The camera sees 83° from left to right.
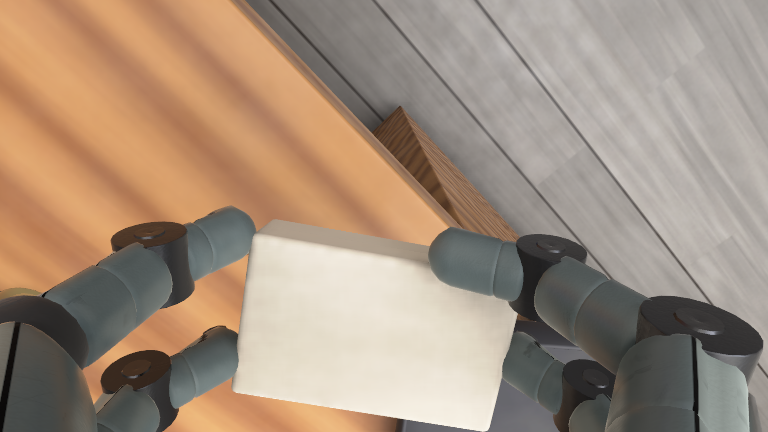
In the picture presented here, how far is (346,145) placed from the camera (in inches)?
8.59

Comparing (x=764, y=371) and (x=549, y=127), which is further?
(x=764, y=371)

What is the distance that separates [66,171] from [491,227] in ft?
1.31

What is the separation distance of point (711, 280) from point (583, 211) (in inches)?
16.28

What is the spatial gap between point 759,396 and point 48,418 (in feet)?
5.68

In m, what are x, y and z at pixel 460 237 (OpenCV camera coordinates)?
(0.019, 0.005, 0.109)

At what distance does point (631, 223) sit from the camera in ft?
3.47

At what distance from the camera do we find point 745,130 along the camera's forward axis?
0.98 meters

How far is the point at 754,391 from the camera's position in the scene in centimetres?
125.3

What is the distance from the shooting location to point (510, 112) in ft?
3.13

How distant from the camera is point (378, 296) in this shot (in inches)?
4.90

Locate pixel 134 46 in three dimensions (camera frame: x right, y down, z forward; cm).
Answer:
(-11.5, -7.8, 20.0)

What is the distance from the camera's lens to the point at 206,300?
248 mm

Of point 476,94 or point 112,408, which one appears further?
point 476,94

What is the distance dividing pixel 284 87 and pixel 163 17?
0.06m

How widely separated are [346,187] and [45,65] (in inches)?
5.93

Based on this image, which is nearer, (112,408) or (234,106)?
(112,408)

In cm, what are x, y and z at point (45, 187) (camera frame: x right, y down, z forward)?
(-17.4, -1.5, 22.2)

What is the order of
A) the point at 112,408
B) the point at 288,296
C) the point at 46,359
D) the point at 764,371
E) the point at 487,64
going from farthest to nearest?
the point at 764,371 → the point at 487,64 → the point at 288,296 → the point at 112,408 → the point at 46,359

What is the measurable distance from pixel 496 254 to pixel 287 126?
0.471 feet

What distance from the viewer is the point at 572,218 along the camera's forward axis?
104.8 centimetres

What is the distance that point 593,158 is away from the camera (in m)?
1.00

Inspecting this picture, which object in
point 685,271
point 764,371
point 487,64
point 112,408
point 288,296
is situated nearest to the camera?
point 112,408
